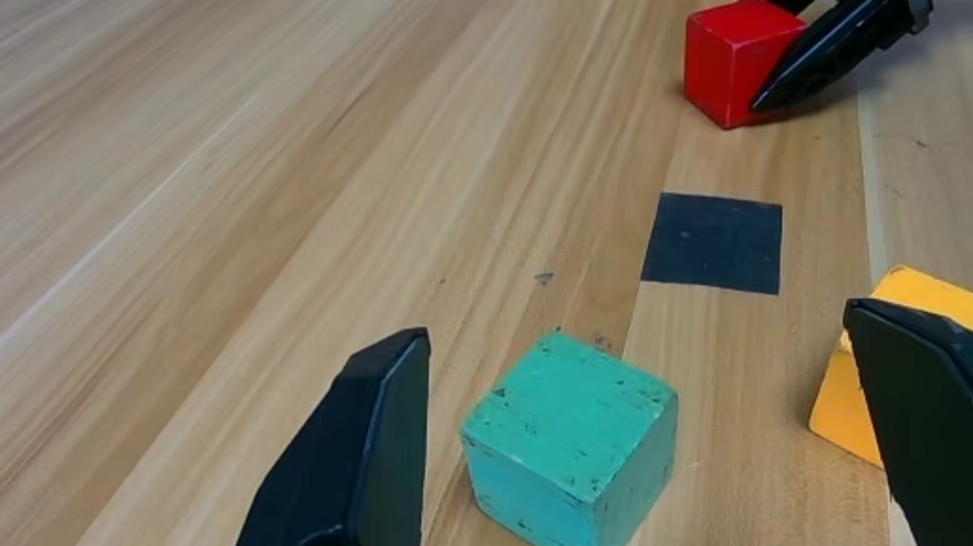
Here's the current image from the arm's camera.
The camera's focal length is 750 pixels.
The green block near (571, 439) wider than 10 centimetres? no
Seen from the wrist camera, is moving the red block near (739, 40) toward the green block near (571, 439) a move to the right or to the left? left
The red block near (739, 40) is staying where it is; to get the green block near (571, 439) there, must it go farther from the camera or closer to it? farther
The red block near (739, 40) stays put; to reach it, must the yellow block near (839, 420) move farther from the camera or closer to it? farther
